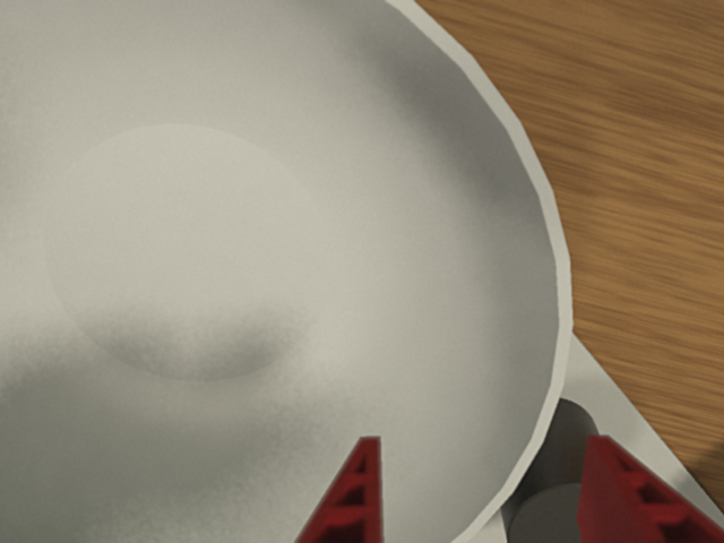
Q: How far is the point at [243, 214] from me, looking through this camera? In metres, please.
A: Around 0.226 metres.
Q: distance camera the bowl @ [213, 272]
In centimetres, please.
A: Maybe 23.4 centimetres.
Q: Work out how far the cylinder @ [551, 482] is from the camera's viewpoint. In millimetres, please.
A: The camera is 223 millimetres from the cylinder @ [551, 482].
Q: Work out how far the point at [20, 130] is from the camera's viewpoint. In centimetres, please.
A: The depth is 21.4 centimetres.
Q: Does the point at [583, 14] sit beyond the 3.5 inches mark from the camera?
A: yes
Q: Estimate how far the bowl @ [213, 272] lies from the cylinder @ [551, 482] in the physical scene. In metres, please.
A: approx 0.108 metres
